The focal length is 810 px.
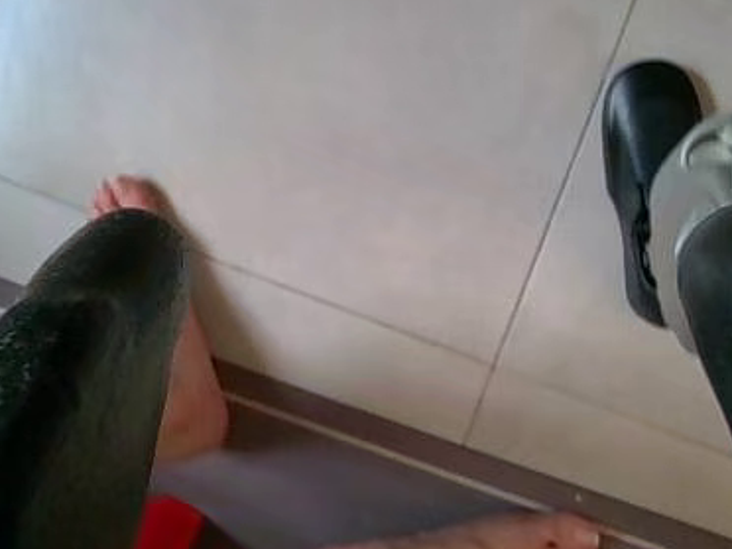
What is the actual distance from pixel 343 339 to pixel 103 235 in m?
0.589

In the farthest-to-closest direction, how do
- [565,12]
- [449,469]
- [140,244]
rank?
[449,469]
[565,12]
[140,244]

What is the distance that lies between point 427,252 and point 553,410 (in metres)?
0.165

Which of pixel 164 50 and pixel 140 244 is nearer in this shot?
pixel 140 244

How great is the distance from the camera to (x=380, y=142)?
633 mm

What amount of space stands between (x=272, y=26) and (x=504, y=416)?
1.211 feet

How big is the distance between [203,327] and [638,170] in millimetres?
384

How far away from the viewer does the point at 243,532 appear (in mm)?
724

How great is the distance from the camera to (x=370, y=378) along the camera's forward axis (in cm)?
67.9

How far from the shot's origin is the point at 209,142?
661 millimetres

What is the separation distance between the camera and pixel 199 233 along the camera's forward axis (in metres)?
0.682

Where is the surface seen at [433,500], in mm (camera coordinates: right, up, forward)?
(57, -189, 685)

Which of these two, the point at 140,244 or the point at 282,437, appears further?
the point at 282,437

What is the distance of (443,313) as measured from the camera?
2.149 feet

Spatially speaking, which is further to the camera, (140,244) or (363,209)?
(363,209)

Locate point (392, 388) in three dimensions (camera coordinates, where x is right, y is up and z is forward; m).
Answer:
(0.022, -0.094, 0.676)

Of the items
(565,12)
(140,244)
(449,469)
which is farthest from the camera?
(449,469)

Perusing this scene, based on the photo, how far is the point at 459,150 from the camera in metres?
0.624

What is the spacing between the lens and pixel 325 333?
0.678 m

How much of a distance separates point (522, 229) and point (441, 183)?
7.3 centimetres

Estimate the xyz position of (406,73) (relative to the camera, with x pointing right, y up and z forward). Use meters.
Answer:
(0.031, 0.158, 0.616)

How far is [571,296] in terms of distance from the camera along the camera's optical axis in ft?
2.086

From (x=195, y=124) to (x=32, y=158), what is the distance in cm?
15.7
